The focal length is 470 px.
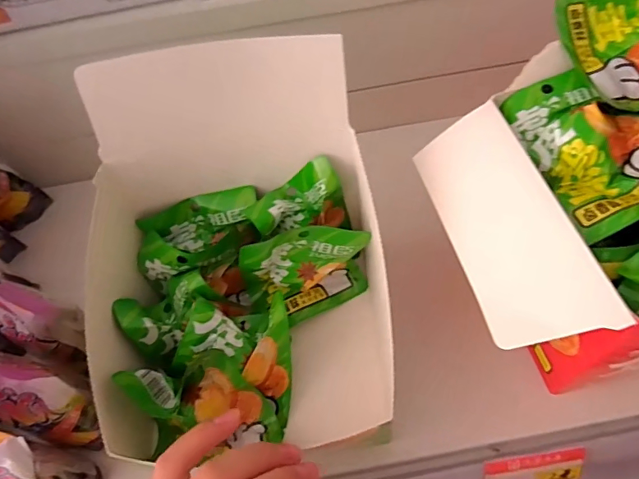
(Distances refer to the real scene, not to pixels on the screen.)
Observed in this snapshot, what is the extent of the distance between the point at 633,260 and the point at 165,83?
10.96 inches

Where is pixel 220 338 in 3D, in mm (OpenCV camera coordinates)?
(-65, 65, 312)

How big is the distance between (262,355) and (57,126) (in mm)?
274

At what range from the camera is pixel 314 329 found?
366 mm

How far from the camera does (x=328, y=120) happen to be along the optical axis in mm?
298

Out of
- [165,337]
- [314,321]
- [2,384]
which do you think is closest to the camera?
[2,384]

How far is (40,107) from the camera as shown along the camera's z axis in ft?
1.288

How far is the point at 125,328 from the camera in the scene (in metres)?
0.315

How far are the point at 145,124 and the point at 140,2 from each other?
4.27 inches

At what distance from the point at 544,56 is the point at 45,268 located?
0.473m

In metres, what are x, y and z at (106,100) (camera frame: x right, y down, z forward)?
(-0.124, -0.081, 0.278)

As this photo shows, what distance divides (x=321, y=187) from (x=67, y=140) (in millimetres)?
253

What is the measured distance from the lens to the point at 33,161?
0.424m

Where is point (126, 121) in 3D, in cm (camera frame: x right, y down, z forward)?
(-11.9, -7.3, 29.5)

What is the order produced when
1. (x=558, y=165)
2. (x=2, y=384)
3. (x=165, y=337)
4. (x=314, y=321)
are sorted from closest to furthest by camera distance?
(x=2, y=384) → (x=558, y=165) → (x=165, y=337) → (x=314, y=321)

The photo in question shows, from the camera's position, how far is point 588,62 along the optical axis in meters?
0.297

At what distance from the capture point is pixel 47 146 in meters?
0.420

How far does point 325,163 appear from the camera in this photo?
1.071 ft

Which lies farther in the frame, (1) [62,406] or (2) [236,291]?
(2) [236,291]

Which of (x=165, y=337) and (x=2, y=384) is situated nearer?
(x=2, y=384)

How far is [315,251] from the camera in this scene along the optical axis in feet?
1.084

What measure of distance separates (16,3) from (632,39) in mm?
407

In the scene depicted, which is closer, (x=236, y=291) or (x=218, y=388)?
(x=218, y=388)
